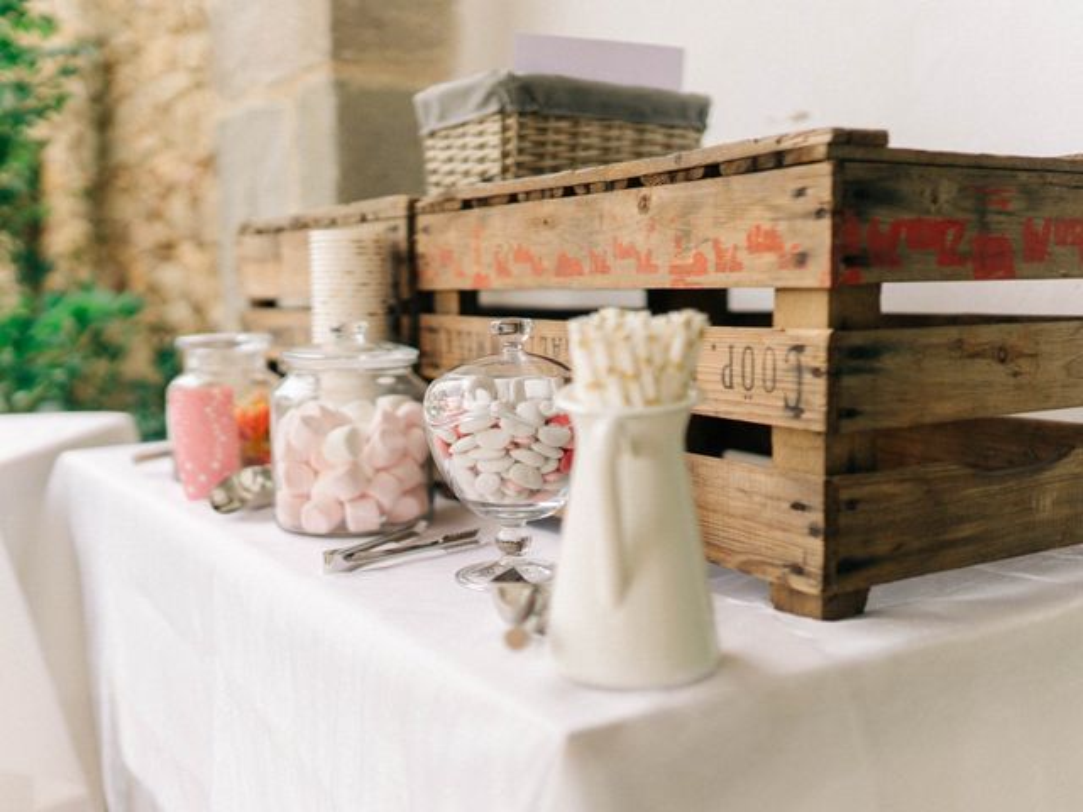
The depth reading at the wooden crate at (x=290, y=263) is 7.2 ft.
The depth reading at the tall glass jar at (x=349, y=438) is 5.2 ft.
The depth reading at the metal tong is 5.1 ft.
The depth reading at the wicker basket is 6.1 ft.
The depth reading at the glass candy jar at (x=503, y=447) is 4.7 ft.
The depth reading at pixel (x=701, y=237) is 4.7 ft.
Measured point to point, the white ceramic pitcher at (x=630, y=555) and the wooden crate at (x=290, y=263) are 3.7 ft apart.
